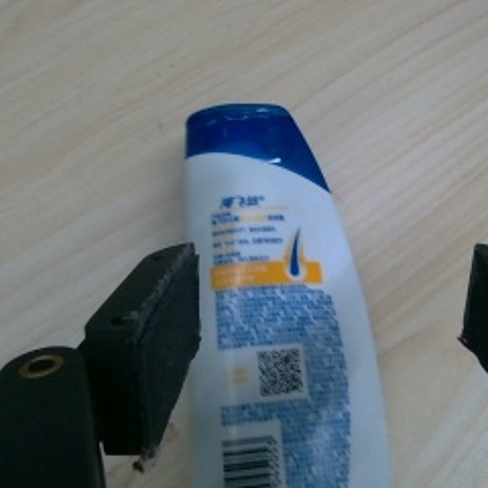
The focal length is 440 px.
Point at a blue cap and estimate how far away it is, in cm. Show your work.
Position in the image: (245, 129)
Edge pixels: (190, 120), (310, 150)
Apparent size = sqrt((310 - 190)^2 + (150 - 120)^2) = 124 px
Physical size: about 4.6 cm
Distance from the camera = focal length * physical size / apparent size = 440 * 4.6 / 124 = 16.3 cm
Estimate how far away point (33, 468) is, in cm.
4.9
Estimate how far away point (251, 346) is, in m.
0.13
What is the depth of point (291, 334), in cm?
13.1
